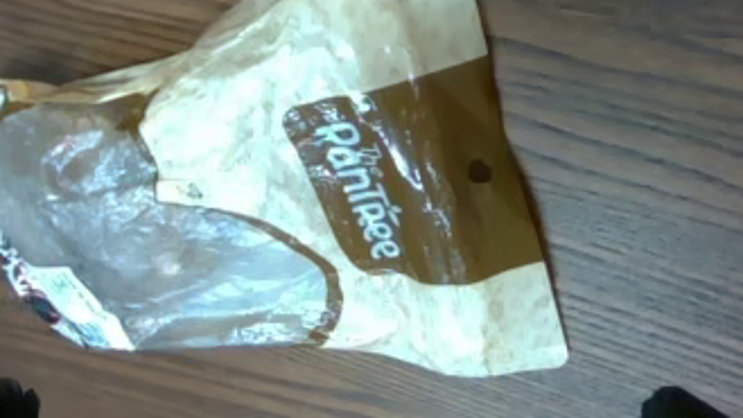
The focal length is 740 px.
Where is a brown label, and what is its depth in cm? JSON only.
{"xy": [403, 152], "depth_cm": 21.7}
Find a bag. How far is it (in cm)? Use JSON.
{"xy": [254, 190], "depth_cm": 23.3}
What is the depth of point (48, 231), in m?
0.259
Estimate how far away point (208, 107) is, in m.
0.220
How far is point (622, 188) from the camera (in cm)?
21.5
